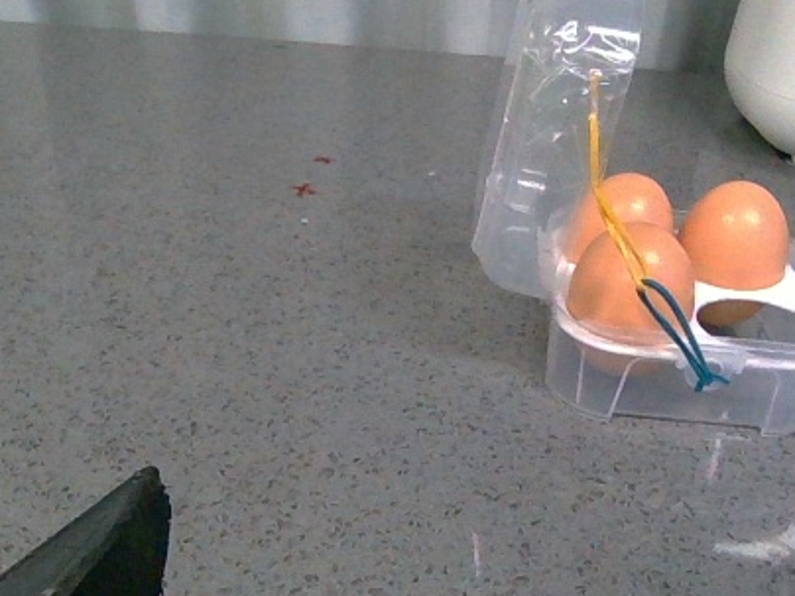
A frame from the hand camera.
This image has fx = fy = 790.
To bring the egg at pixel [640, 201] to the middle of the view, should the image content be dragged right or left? Left.
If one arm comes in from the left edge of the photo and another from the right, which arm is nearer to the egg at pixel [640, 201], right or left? Right.
